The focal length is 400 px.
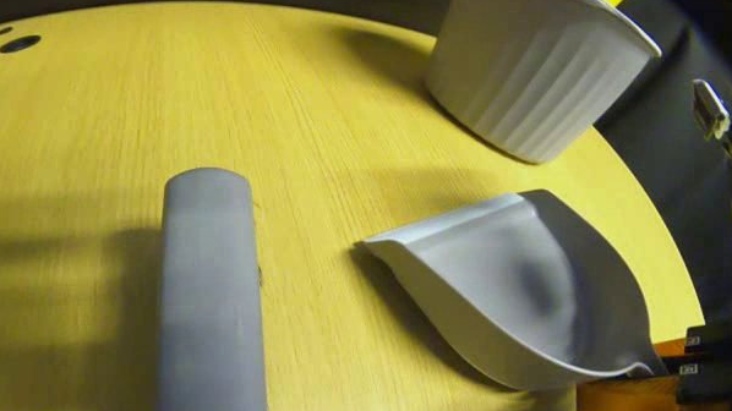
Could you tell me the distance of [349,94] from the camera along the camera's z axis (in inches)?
13.94

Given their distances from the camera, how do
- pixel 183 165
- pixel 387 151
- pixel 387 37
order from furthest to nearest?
pixel 387 37
pixel 387 151
pixel 183 165

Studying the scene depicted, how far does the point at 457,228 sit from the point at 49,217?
25.5cm

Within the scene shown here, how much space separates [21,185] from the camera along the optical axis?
17.3cm

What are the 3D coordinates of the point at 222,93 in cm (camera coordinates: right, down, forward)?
(-10.5, -10.7, 29.2)

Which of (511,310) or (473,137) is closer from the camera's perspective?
(511,310)

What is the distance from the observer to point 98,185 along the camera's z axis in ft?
0.63

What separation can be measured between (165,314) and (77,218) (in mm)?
128

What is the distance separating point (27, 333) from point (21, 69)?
0.31m

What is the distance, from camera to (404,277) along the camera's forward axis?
211 mm

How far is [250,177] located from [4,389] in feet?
0.65

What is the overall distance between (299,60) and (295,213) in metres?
0.22

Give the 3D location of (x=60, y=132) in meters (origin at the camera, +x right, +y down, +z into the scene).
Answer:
(-0.201, -0.074, 0.212)

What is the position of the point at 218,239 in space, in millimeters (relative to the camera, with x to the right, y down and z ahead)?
(-47, 12, 119)

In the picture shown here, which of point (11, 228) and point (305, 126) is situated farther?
point (305, 126)

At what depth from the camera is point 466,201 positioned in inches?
12.08

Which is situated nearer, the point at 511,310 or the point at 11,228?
the point at 11,228

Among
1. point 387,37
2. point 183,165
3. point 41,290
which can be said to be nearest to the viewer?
point 41,290

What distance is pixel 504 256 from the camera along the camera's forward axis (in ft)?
0.91

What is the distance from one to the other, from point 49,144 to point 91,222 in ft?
0.30

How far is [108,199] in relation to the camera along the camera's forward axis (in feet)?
0.62

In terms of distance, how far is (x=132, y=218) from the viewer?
7.34 inches

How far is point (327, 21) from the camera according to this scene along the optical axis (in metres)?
0.49
